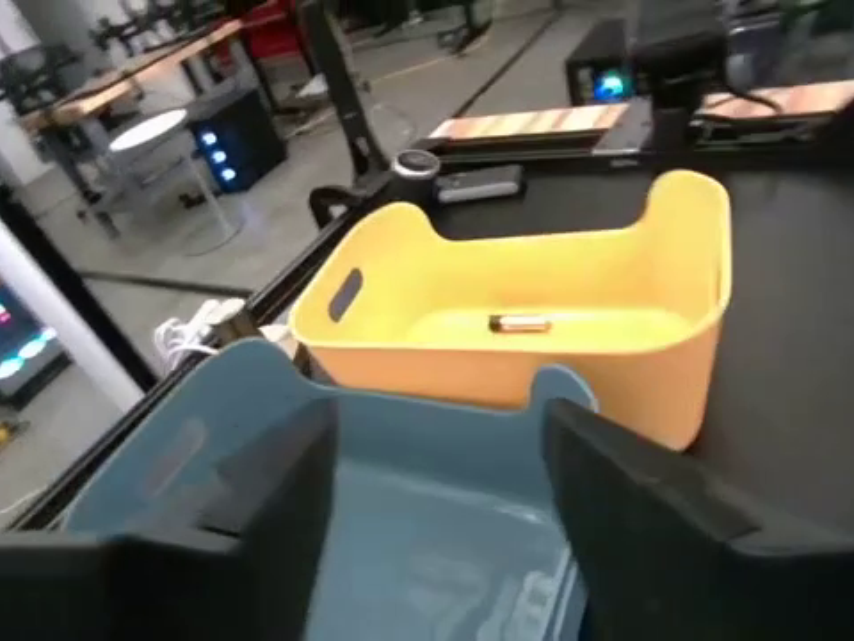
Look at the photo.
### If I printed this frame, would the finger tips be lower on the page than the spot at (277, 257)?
yes

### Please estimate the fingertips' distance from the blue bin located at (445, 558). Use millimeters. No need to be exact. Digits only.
292

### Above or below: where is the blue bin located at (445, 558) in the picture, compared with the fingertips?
below

